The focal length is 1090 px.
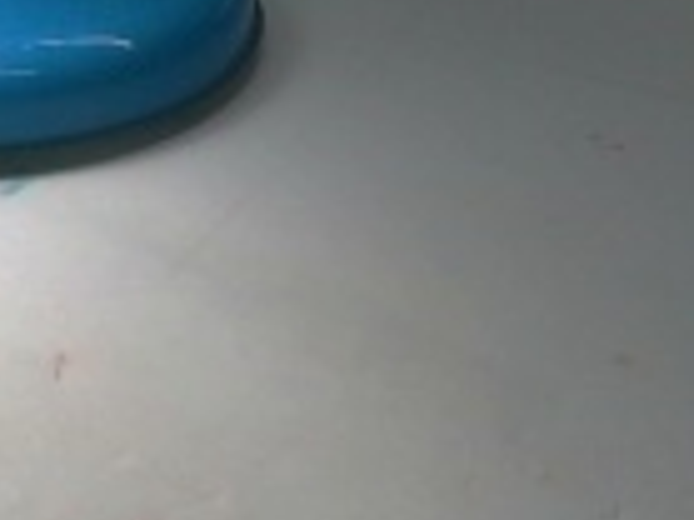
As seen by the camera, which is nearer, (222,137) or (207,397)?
(207,397)

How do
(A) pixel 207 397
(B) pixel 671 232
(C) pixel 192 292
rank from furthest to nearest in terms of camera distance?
(B) pixel 671 232, (C) pixel 192 292, (A) pixel 207 397

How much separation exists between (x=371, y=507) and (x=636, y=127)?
14.5cm

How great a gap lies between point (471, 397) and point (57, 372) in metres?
0.073

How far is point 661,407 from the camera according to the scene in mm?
195

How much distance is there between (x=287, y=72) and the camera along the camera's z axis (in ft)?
0.943

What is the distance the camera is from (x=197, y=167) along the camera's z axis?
246 millimetres

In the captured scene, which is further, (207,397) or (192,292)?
(192,292)

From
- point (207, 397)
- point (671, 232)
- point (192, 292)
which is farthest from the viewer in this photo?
point (671, 232)

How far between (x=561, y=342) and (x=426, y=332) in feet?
0.083

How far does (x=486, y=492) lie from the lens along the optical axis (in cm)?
17.4

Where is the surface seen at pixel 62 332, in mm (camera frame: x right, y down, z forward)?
(-52, 13, 195)

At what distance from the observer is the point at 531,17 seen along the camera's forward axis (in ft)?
1.071

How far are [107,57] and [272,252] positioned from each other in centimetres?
5.9

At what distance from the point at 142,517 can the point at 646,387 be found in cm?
9.4

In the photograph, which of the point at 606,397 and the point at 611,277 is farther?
the point at 611,277

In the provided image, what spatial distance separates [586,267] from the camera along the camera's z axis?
22.8 centimetres

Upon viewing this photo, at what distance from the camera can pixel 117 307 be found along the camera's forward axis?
20.3cm

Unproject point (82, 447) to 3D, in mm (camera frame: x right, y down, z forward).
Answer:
(-43, 31, 173)

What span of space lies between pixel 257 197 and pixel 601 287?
7.4 cm

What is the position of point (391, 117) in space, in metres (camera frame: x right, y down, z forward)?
(0.010, -0.034, 0.272)

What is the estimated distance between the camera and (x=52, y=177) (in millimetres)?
237

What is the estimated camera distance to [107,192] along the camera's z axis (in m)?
0.234
